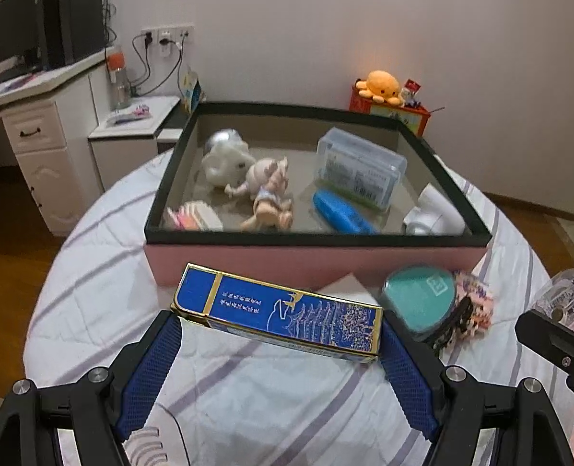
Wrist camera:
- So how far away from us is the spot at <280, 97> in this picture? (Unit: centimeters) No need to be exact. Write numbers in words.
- One hundred twenty-seven centimetres.
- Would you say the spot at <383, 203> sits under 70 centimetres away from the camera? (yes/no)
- Yes.
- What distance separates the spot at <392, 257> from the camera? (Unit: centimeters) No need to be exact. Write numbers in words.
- Twenty-one centimetres.
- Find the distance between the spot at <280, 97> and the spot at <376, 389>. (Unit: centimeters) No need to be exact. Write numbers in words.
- One hundred thirty-two centimetres.
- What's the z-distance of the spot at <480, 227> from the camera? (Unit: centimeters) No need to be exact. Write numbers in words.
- Twenty-three centimetres.
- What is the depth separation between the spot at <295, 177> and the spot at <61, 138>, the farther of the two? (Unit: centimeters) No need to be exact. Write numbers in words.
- Forty-four centimetres.
